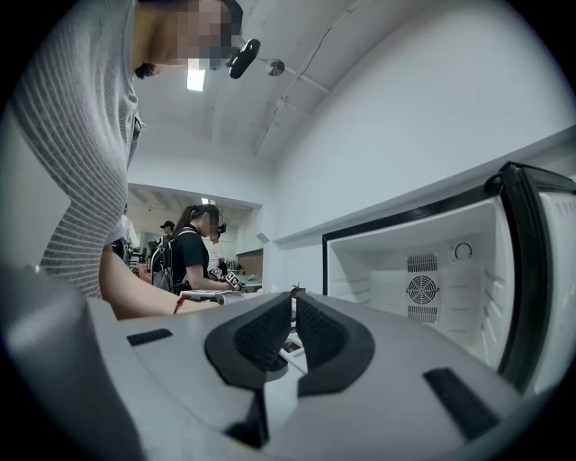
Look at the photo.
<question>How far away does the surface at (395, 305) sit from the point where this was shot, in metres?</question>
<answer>0.338m</answer>
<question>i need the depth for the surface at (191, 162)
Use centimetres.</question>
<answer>183.2cm</answer>
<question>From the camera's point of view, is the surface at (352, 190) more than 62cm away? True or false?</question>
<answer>true</answer>
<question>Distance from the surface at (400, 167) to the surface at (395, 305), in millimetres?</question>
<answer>736mm</answer>
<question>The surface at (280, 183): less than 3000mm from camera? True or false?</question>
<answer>true</answer>
